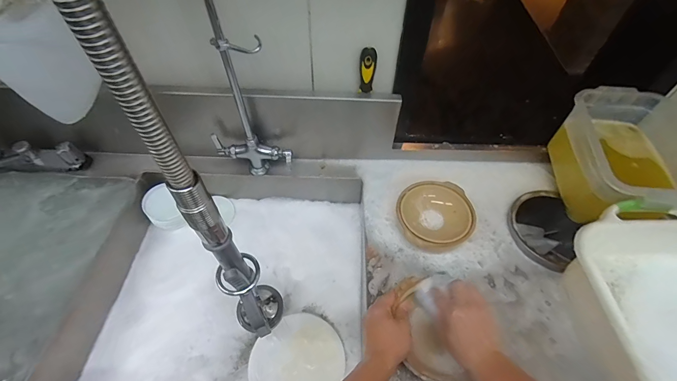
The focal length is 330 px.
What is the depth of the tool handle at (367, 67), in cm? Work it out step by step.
Endpoints: (369, 47), (366, 93)
Real span ≈ 9.9 cm
Apparent span = sqrt((369 - 366)^2 + (93 - 47)^2) = 46 px
Distance from the camera = focal length * real span / apparent span = 330 * 9.9 / 46 = 71.0 cm
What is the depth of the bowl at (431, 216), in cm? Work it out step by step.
Endpoints: (396, 216), (476, 216)
Real span ≈ 17.7 cm
Apparent span = 476 - 396 = 80 px
Distance from the camera = focal length * real span / apparent span = 330 * 17.7 / 80 = 73.0 cm
